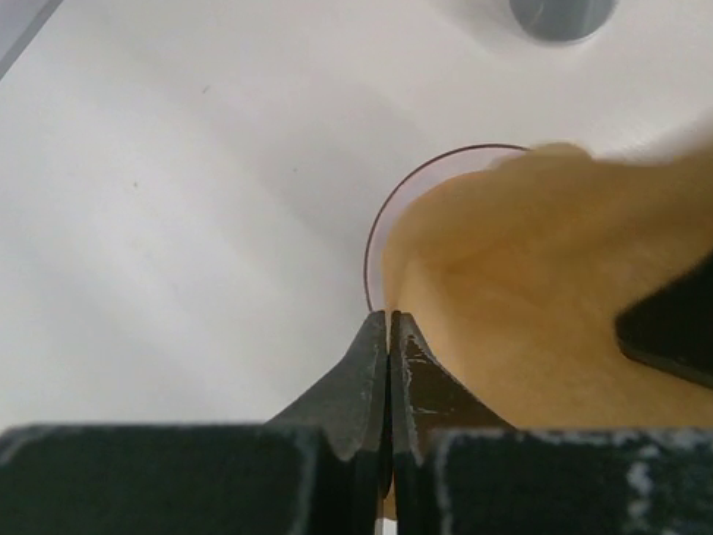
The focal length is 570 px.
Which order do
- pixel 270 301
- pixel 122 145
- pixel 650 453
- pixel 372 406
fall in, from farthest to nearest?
1. pixel 122 145
2. pixel 270 301
3. pixel 372 406
4. pixel 650 453

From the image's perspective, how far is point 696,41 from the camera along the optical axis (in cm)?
43.1

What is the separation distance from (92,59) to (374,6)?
274 mm

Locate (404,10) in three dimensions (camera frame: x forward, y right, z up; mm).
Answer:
(486, 42, 222)

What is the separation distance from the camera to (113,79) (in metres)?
0.546

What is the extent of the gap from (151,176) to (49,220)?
11.1 cm

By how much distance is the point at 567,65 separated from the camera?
0.453m

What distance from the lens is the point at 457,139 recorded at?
0.469 metres

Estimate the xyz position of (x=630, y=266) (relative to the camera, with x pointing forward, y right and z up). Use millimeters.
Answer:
(158, 79, 0)

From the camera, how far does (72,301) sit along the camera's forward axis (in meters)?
0.539

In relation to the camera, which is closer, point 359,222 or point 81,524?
point 81,524

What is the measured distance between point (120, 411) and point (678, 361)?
491 millimetres

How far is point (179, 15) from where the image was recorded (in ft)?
1.753

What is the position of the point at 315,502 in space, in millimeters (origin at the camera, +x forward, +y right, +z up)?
(39, -3, -16)

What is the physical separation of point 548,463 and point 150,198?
53.9 centimetres

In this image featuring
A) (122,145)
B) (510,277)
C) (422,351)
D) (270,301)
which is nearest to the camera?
(422,351)

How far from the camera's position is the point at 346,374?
0.331ft

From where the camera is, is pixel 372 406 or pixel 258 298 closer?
pixel 372 406

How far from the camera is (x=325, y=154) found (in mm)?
494

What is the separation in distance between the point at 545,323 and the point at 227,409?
38.2 centimetres

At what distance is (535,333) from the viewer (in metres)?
0.171

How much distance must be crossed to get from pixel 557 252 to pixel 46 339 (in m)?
0.513

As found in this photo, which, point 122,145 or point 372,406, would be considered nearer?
point 372,406
